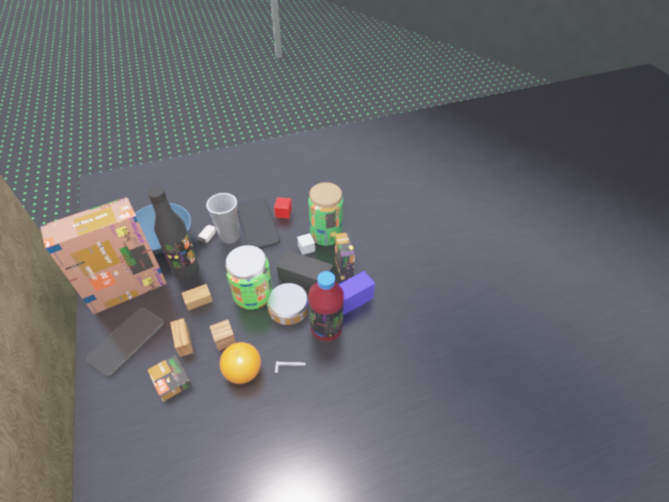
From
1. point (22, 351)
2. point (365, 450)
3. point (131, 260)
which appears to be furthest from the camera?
point (22, 351)

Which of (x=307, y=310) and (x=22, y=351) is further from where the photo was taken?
(x=22, y=351)

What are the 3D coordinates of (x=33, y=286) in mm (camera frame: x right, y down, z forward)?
(-785, 93, 1175)

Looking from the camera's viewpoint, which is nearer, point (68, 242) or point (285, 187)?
point (68, 242)

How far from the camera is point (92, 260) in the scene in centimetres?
84.1

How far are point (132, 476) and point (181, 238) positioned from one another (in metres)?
0.43

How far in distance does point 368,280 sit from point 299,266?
0.15 meters

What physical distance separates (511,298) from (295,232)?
0.51 metres

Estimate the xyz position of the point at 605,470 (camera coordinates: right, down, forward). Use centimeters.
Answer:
(44.8, 36.2, 74.3)

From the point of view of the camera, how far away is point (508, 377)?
0.85 meters

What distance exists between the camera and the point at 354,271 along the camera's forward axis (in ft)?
3.31

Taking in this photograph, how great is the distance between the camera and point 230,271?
0.86 m

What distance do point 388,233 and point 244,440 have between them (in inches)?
22.18

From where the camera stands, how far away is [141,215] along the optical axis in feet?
3.49

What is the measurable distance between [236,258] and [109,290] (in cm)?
27.3

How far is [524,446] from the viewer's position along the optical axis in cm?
76.7

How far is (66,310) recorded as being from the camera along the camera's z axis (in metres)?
1.35

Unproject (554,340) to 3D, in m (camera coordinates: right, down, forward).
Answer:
(0.441, 0.178, 0.901)

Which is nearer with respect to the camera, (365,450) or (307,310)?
(365,450)

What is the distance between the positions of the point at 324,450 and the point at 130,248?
0.52 meters

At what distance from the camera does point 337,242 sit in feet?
3.13

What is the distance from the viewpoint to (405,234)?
3.560ft

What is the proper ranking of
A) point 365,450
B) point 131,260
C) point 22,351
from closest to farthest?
point 365,450 < point 131,260 < point 22,351
